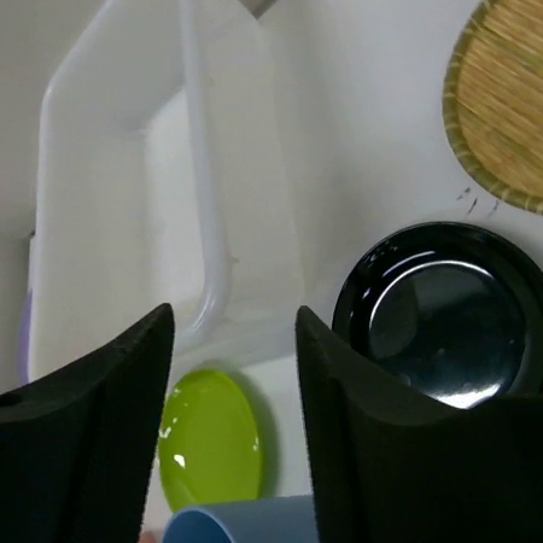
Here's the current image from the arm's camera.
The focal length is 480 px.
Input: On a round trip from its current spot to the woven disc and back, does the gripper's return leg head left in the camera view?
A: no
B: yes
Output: B
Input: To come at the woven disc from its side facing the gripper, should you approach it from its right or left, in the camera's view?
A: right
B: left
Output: B
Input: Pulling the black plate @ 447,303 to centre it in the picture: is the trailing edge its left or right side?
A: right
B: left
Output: A
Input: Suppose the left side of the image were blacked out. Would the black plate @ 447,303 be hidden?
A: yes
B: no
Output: B
